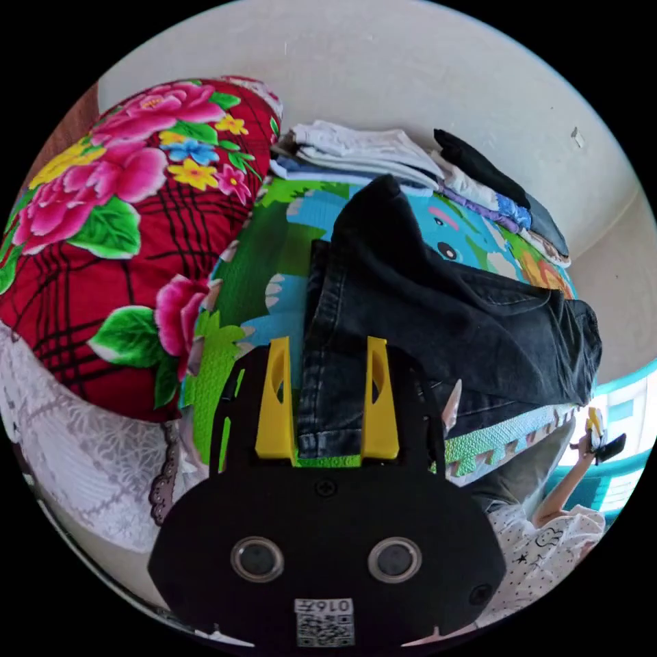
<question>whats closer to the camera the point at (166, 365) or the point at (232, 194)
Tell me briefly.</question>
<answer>Looks like the point at (166, 365).</answer>
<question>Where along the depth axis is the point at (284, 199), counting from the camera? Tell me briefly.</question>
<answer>Close to 38.1 centimetres.</answer>
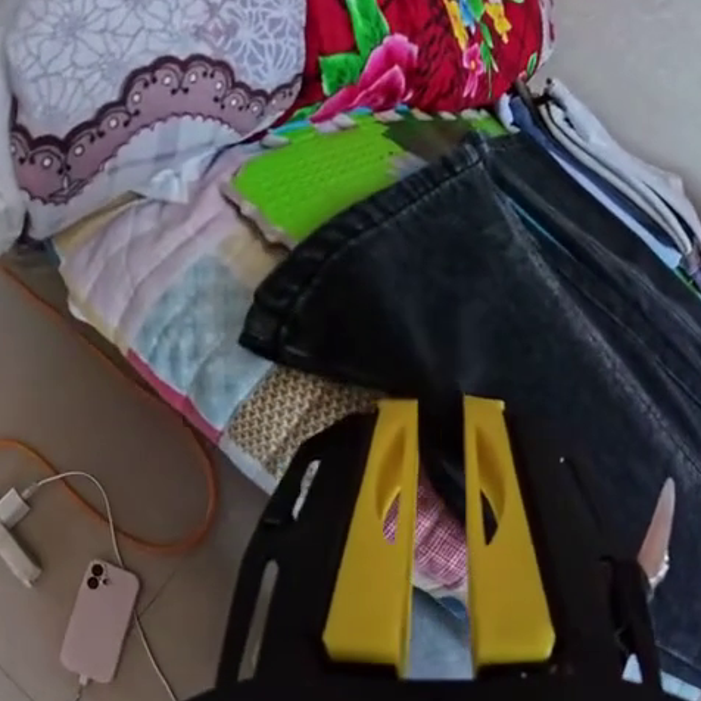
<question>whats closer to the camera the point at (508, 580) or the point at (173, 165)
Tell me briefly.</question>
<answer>Looks like the point at (508, 580).</answer>
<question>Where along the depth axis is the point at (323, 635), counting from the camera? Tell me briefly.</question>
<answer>Close to 6.0 centimetres.</answer>
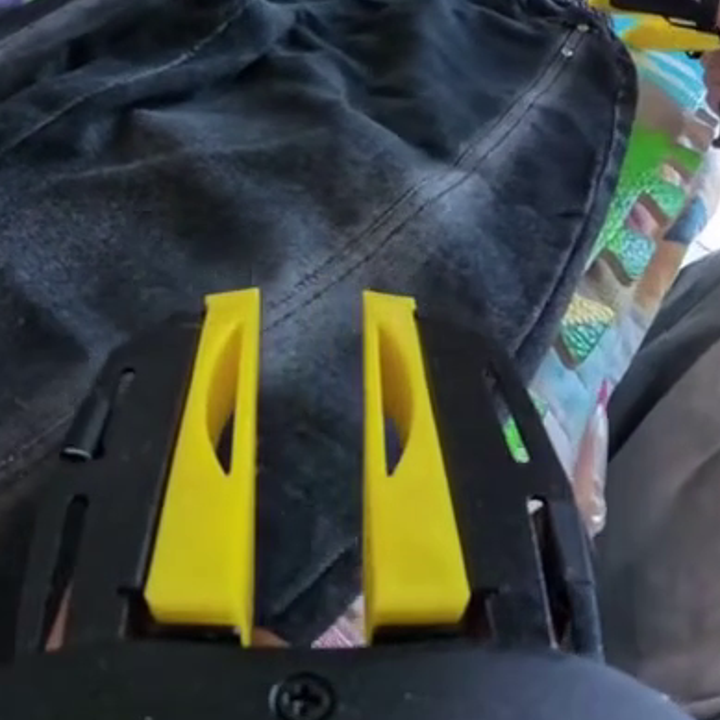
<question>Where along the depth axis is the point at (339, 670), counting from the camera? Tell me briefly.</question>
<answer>Close to 5.5 centimetres.</answer>
